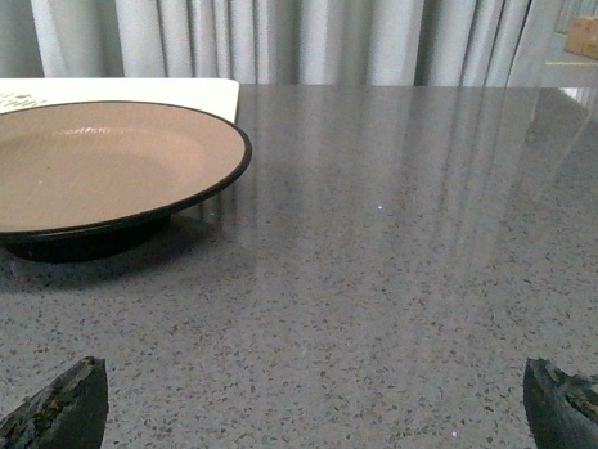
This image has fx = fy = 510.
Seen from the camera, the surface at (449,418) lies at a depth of 198 mm.
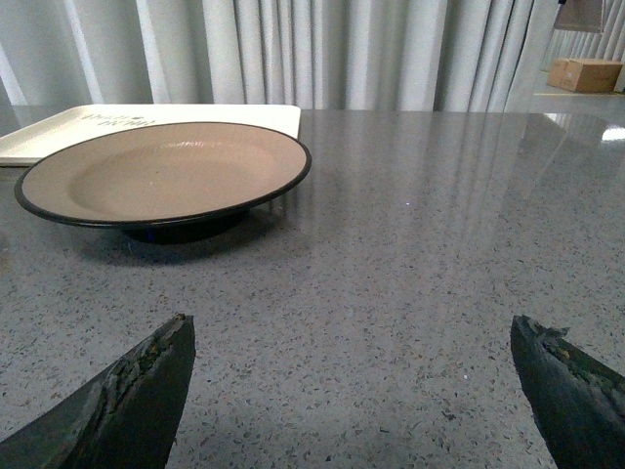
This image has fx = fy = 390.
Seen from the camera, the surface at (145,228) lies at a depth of 235 mm.
